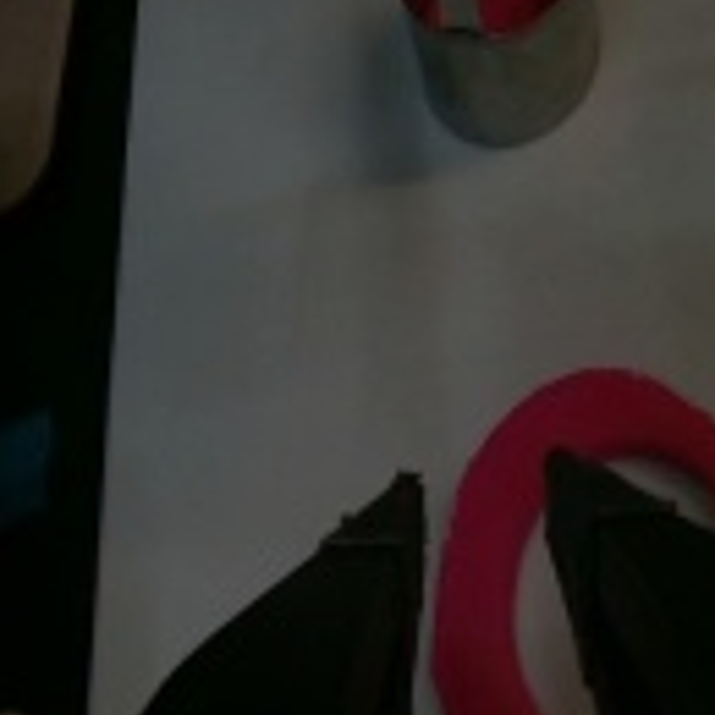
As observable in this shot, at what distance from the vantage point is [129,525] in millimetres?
253

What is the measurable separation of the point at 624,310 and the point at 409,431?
65mm

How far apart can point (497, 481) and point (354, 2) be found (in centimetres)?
14.9

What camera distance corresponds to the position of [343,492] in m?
0.23

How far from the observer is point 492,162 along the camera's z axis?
0.866 ft

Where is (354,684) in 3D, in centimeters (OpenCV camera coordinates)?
(0.0, 2.4, 8.4)

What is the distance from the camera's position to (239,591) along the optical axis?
0.23 metres

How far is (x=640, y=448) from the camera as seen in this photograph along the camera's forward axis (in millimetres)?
216

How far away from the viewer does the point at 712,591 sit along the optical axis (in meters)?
0.09

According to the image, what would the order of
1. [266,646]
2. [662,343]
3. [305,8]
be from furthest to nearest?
[305,8], [662,343], [266,646]

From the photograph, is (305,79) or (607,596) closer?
(607,596)

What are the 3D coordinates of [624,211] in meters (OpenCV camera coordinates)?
(0.078, -0.032, 0.244)

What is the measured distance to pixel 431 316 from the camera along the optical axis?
24.8 cm

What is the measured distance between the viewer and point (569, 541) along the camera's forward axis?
0.422 feet

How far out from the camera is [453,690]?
20.8 centimetres

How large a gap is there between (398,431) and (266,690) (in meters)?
0.16

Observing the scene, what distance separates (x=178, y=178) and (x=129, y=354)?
0.162 ft

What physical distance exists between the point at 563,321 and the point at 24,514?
0.17 metres

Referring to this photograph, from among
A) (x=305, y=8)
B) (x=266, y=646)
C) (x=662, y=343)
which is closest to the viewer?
(x=266, y=646)

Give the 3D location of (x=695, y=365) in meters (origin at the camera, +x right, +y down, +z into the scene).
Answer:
(0.090, 0.002, 0.221)

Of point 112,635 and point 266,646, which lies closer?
point 266,646

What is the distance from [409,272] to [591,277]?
0.175ft
